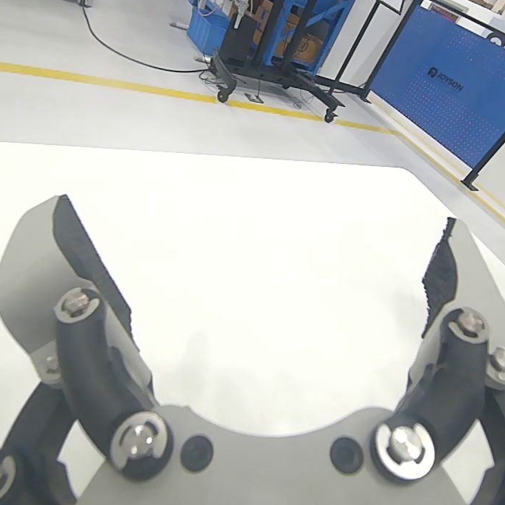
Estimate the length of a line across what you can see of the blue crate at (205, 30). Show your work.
Real size ≈ 34.0 cm
Opposite edges: (202, 52), (211, 12)
Size in pixels = √((211 - 202)² + (52 - 12)²) = 41 px
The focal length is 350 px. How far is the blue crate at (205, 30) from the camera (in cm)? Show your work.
Distance from the camera = focal length × real size / size in pixels = 350 × 34.0 / 41 = 290.2 cm
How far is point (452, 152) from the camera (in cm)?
323.6
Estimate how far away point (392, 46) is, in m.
3.667
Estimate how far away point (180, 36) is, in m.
2.933
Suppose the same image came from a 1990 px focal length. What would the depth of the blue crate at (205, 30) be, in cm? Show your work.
Distance from the camera = focal length × real size / size in pixels = 1990 × 34.0 / 41 = 1650.2 cm
